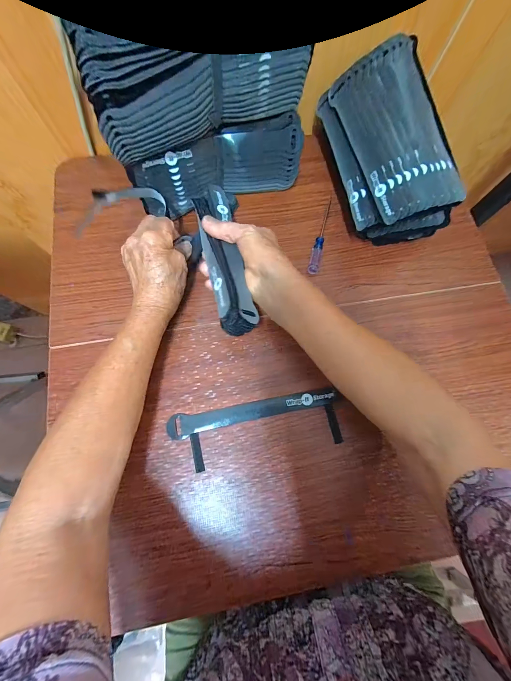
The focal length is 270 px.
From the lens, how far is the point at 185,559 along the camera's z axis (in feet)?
0.896

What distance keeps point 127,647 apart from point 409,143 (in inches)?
39.60

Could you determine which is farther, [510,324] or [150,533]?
[510,324]

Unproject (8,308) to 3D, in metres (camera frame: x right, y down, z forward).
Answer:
(-0.846, -0.110, 0.938)

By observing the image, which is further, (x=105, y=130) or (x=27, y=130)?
(x=27, y=130)

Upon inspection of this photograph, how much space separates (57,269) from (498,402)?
576mm

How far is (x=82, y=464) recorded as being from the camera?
0.670 ft

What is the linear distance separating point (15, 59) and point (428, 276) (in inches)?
21.73

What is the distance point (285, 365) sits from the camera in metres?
0.336

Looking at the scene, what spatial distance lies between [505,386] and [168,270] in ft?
1.394

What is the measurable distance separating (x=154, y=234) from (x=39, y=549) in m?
0.266

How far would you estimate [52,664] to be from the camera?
13.7cm

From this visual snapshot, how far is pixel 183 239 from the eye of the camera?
0.341 m

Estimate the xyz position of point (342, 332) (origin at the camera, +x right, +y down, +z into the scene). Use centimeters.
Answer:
(8.1, -0.7, 25.7)

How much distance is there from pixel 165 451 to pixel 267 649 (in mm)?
185

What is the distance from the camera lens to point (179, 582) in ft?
0.871

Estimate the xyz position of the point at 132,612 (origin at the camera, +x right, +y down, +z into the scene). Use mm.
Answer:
(-113, 250, 252)

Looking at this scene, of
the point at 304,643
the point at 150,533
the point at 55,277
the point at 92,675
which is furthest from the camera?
the point at 55,277

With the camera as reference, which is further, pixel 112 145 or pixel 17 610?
pixel 112 145

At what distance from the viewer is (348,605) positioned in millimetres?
245

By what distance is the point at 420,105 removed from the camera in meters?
0.302

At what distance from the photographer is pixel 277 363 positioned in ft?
1.106

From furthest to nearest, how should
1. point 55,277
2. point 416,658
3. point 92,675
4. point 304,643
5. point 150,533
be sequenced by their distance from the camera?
point 55,277 → point 150,533 → point 304,643 → point 416,658 → point 92,675
